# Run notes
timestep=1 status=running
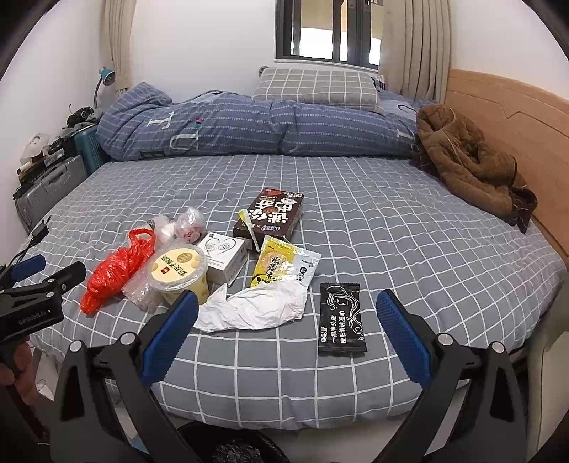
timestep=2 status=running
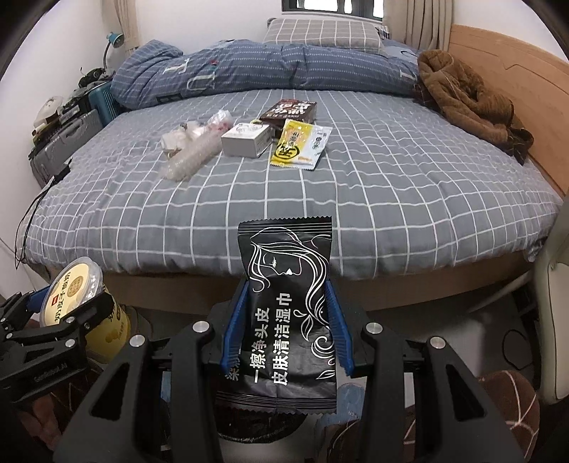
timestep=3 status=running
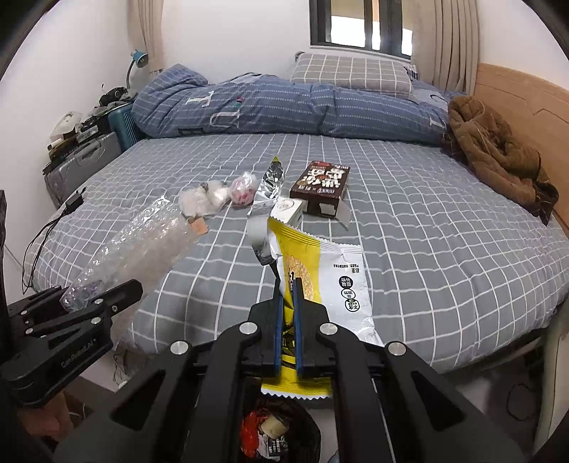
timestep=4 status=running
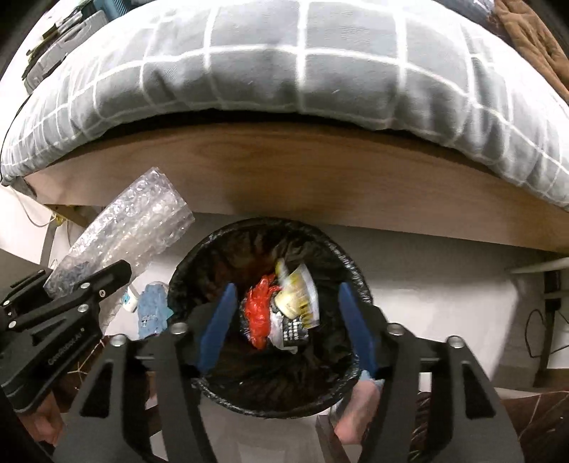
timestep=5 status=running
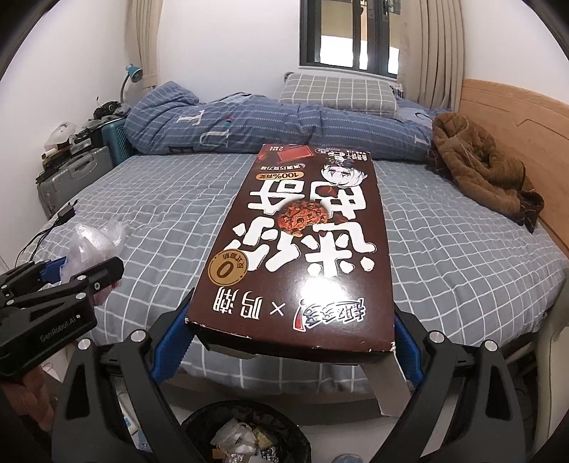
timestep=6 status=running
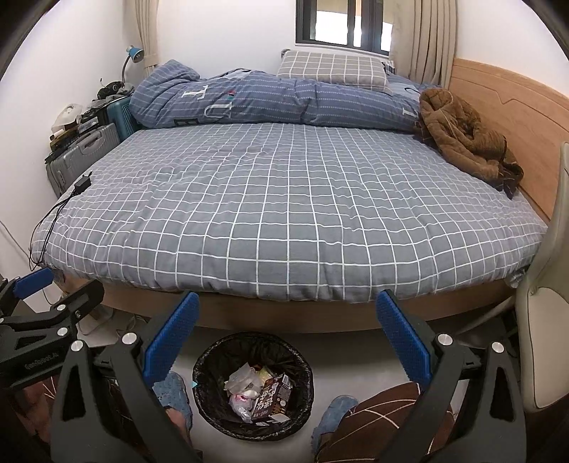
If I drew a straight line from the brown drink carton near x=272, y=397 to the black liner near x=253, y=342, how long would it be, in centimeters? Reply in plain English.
About 16.1 cm.
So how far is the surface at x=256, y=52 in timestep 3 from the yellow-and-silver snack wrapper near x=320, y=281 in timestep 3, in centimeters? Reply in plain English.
It's about 141.2 cm.
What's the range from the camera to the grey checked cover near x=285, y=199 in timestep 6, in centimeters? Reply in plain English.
Depth: 46.0 cm.
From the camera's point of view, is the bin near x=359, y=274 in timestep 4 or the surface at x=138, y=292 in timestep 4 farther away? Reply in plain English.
The surface at x=138, y=292 in timestep 4 is deeper.
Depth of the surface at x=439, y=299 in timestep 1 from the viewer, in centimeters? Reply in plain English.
It's 28.3 cm away.
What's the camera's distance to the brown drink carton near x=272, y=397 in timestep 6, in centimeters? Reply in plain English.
44.2 cm from the camera.
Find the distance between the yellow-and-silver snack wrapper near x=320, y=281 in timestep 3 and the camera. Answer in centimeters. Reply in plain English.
Around 12.8 cm.
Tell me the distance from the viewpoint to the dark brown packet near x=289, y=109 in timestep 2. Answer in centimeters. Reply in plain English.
Its depth is about 41.8 cm.
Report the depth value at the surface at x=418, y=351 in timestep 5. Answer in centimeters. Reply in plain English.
6.3 cm, roughly.
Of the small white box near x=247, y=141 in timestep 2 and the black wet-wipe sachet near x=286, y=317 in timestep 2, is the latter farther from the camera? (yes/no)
No
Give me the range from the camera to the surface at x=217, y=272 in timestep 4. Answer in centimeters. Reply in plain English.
Around 34.7 cm.
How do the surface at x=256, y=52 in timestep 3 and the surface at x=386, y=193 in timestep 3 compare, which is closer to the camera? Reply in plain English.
the surface at x=386, y=193 in timestep 3
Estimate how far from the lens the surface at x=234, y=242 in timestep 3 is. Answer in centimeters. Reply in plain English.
Roughly 35.5 cm.
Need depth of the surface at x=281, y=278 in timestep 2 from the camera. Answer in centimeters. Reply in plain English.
Roughly 11.7 cm.
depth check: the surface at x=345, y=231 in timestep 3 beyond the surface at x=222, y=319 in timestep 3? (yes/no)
Yes
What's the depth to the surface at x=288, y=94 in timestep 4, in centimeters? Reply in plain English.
Depth: 9.6 cm.
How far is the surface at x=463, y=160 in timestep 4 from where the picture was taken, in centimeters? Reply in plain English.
Depth: 13.1 cm.
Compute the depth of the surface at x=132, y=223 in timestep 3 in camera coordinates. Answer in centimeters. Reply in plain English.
Its depth is about 14.9 cm.
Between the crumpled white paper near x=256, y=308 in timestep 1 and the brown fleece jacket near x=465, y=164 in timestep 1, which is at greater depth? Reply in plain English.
The brown fleece jacket is further away.
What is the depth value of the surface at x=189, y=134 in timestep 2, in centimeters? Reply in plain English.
That's 40.8 cm.
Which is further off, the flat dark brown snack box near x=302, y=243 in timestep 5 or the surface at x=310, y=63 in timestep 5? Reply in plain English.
The surface at x=310, y=63 in timestep 5 is further.
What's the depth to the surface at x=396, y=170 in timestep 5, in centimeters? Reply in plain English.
About 81.7 cm.
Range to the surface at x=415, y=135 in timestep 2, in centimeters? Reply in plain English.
Its depth is about 45.2 cm.
